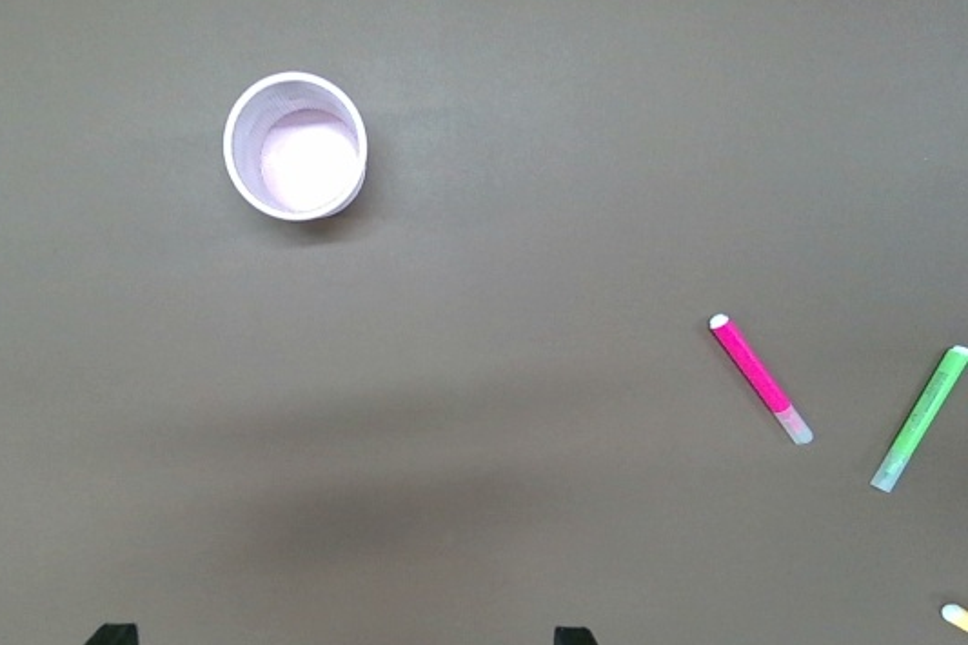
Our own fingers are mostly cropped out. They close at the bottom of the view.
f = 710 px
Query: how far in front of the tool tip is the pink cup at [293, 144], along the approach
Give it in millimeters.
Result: 372 mm
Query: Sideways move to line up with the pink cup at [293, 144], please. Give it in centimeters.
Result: left 6.3 cm
